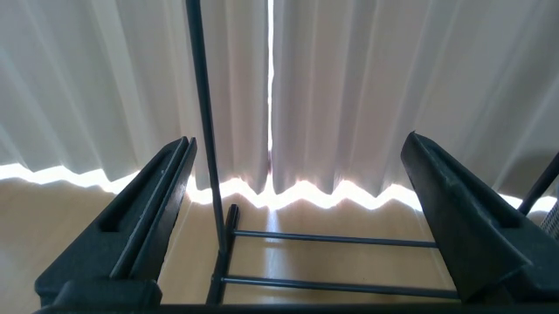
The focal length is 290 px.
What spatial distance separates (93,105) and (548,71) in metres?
1.31

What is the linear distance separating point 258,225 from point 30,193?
0.86 m

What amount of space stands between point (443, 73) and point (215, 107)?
661mm

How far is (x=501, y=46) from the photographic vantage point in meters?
0.69

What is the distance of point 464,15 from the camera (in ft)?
2.24

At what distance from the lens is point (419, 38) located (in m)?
0.69

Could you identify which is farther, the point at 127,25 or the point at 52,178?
the point at 52,178

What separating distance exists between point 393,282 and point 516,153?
57.2 centimetres

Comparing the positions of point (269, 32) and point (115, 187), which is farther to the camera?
point (115, 187)

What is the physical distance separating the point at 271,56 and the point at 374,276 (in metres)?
0.68

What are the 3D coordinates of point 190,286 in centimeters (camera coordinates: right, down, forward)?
(-22.9, 35.9, 76.7)

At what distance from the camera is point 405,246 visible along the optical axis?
87.1cm

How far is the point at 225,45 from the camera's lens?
31.25 inches

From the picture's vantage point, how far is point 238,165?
1029 mm

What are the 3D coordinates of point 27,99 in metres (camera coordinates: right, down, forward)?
(-0.811, -0.181, 0.924)

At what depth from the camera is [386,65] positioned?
755mm

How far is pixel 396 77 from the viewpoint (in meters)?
0.76

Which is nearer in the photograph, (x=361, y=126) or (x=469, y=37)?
(x=469, y=37)

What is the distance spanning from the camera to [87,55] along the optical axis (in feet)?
2.70

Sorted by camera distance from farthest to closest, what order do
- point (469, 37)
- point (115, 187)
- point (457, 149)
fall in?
point (115, 187) → point (457, 149) → point (469, 37)

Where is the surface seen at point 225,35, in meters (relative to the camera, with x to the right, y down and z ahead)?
(-0.135, -0.331, 0.778)

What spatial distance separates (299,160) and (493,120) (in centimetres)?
59.5

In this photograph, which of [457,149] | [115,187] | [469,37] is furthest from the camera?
[115,187]
